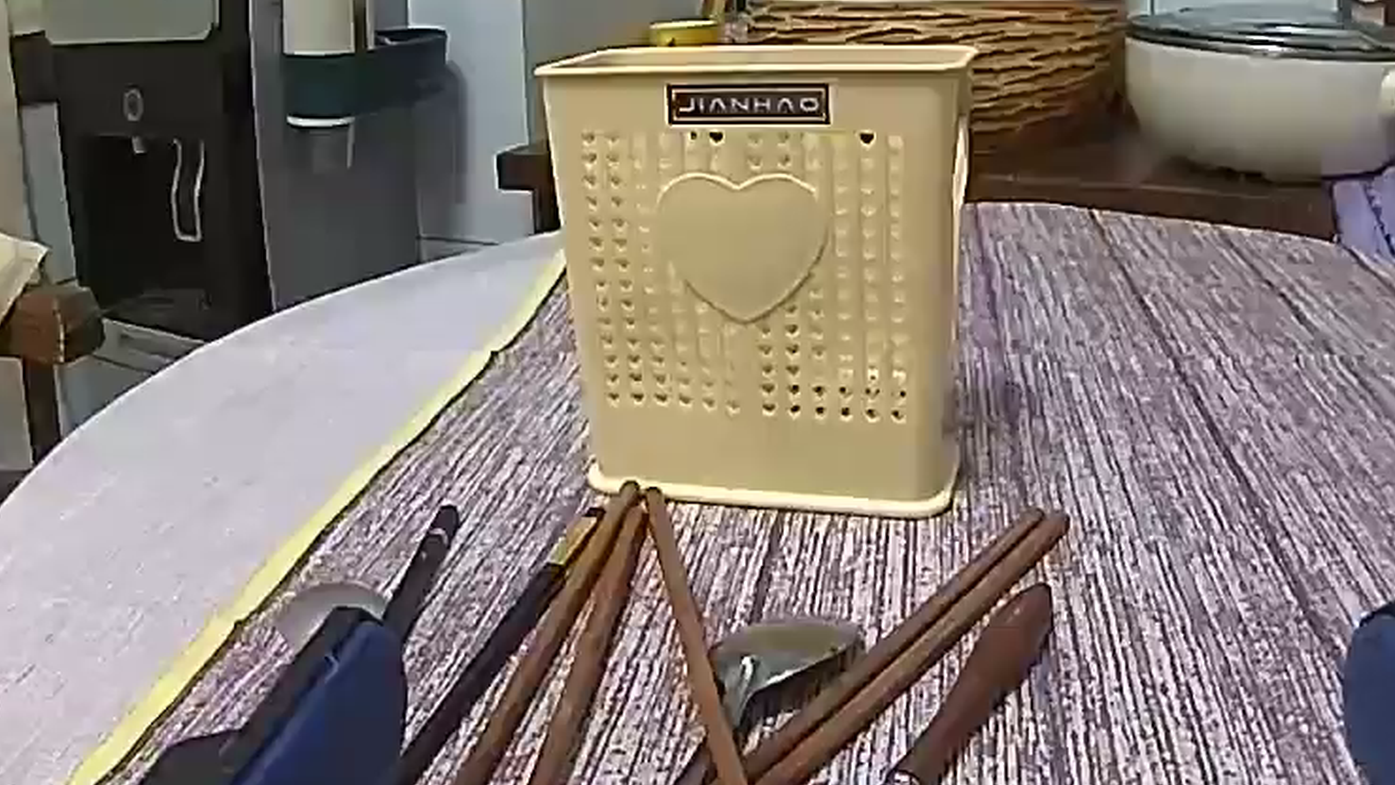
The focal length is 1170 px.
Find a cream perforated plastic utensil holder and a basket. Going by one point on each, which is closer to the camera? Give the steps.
Cream perforated plastic utensil holder: pixel (757, 202), depth ≈ 36.8 cm
Basket: pixel (1041, 40), depth ≈ 100.7 cm
Comparison: 36.8 < 100.7
Closer: cream perforated plastic utensil holder
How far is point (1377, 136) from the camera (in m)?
0.883
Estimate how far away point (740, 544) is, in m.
0.376
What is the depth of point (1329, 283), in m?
0.640
